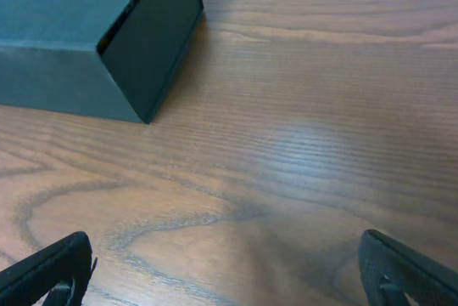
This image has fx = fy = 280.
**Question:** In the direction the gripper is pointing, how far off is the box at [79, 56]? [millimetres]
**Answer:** 122 millimetres

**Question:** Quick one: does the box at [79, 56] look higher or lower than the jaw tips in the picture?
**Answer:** Higher

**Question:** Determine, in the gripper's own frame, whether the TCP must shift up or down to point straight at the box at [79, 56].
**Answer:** Up

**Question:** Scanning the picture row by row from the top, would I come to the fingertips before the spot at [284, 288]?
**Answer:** Yes

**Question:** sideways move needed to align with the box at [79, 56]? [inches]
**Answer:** Left: 3.8 inches

